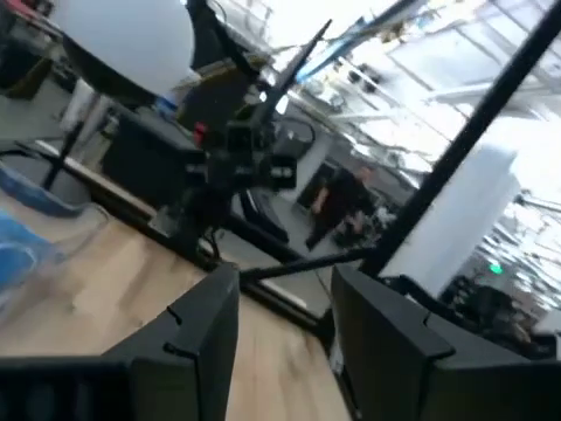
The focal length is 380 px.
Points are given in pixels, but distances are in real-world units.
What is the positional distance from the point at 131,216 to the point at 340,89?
4094 millimetres

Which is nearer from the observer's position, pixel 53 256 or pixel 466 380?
pixel 466 380

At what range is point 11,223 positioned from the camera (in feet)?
1.251

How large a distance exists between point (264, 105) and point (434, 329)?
56.6cm

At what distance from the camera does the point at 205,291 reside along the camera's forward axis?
0.274 feet

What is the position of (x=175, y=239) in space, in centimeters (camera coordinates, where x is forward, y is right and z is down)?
(58.6, -16.5, 4.5)

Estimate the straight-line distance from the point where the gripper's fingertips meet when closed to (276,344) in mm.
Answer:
470

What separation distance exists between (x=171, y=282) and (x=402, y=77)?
13.938 ft

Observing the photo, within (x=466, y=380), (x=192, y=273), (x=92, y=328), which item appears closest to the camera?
(x=466, y=380)

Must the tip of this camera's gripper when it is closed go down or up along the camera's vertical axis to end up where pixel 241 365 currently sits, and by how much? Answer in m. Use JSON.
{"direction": "down", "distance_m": 0.167}

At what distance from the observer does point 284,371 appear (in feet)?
1.640

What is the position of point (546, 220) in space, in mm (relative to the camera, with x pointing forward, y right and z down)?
(3587, 2407, 91)

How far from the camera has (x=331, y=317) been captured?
724mm

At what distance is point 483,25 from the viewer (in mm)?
3822

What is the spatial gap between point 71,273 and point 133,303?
0.077 metres

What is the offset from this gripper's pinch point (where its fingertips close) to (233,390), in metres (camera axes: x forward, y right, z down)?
(0.296, -0.054, 0.175)

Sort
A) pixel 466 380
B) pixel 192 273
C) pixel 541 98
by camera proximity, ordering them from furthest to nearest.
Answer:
pixel 541 98 → pixel 192 273 → pixel 466 380

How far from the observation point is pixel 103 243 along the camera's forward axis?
498 millimetres

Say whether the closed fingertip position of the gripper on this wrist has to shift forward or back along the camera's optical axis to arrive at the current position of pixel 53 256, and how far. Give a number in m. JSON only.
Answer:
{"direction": "forward", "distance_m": 0.301}

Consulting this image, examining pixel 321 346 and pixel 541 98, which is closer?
pixel 321 346

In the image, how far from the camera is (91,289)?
0.405 m

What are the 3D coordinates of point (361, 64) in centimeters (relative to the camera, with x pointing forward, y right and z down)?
(427.1, 89.1, -161.3)

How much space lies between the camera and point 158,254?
56.3cm

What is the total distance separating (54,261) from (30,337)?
12.0cm

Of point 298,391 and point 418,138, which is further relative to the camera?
point 418,138

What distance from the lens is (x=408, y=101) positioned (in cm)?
422.8

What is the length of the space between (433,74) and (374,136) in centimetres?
84.9
